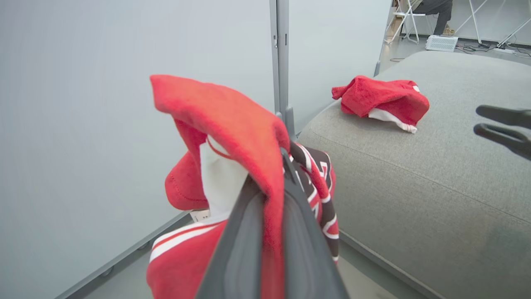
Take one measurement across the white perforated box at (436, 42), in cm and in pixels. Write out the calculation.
True size ≈ 33.3 cm
Opposite edges: (426, 42), (456, 44)
Size in the image = √((456 - 426)² + (44 - 42)²) = 30 px
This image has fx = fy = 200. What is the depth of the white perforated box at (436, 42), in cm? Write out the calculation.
Depth = focal length · true size / size in the image = 200 · 33.3 / 30 = 222.0 cm
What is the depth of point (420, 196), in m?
0.333
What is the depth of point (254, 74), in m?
0.629
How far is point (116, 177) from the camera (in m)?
0.441
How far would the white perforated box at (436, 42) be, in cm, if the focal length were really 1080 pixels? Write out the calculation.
Depth = focal length · true size / size in the image = 1080 · 33.3 / 30 = 1198.8 cm
